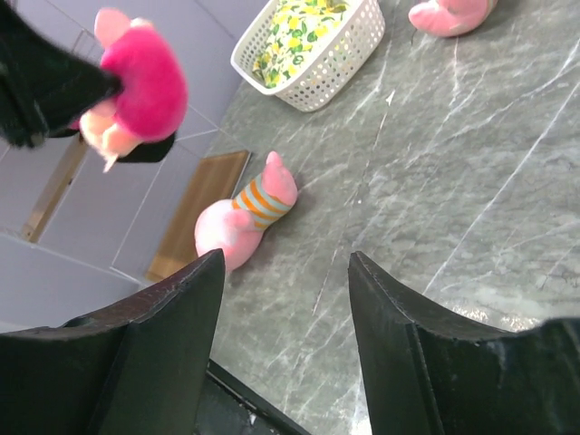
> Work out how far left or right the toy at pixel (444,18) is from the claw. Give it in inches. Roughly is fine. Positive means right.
7
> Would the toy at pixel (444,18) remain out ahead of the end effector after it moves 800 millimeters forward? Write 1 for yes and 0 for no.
0
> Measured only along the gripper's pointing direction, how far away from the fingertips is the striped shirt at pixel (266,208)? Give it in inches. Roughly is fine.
9
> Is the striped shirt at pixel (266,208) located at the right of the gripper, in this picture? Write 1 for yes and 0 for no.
0
